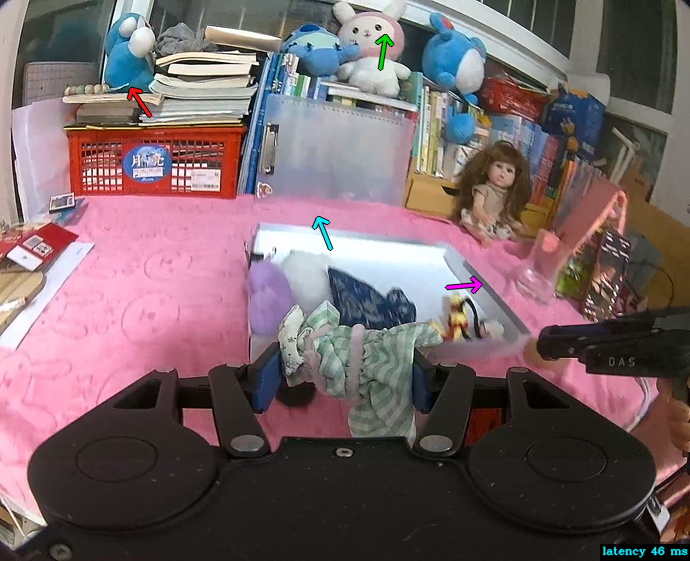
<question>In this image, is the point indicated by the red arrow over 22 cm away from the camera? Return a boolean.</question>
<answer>true</answer>
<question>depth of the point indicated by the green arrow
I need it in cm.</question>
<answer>59.7 cm</answer>
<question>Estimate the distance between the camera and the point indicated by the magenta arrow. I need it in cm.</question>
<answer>42.2 cm</answer>
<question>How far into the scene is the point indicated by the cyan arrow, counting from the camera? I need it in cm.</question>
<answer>58.0 cm</answer>
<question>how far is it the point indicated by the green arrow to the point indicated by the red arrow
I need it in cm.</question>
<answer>56.9 cm</answer>
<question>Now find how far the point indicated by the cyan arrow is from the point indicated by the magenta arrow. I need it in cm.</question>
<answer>30.7 cm</answer>
